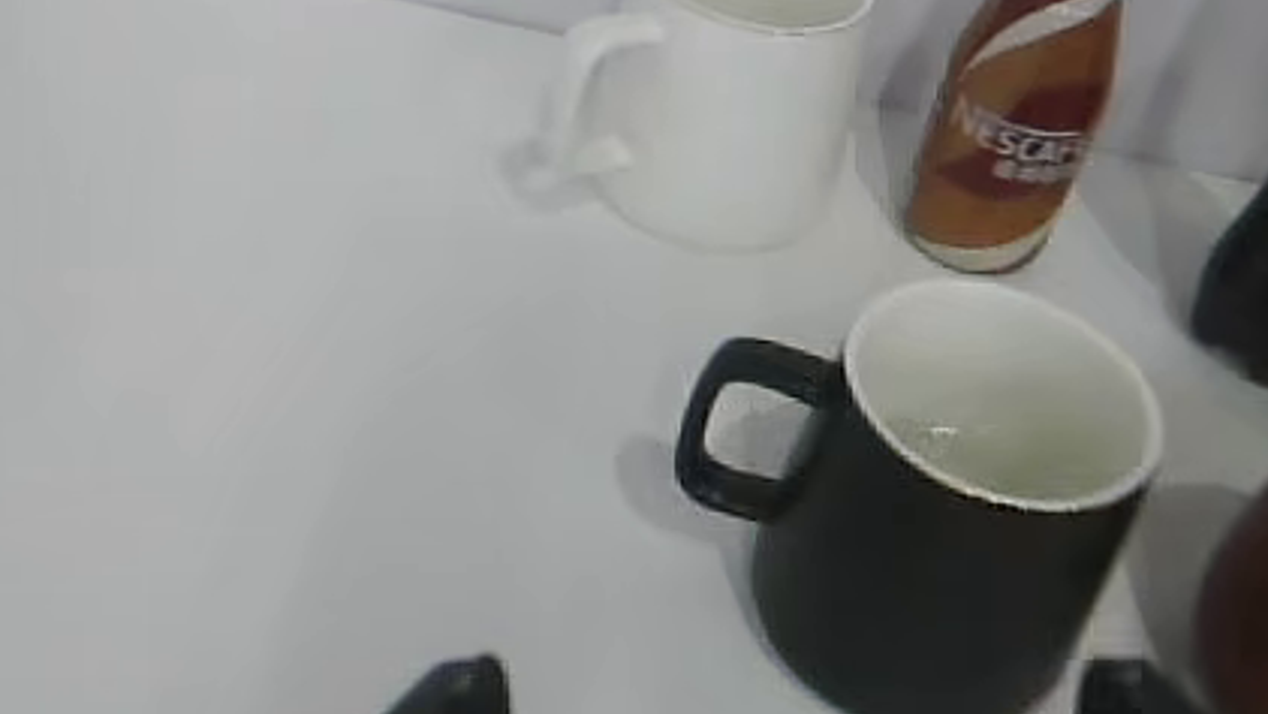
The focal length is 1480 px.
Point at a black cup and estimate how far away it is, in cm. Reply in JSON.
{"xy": [947, 516], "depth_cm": 33.0}
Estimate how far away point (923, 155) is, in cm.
53.2
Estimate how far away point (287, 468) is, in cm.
40.0
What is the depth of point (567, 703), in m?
0.363
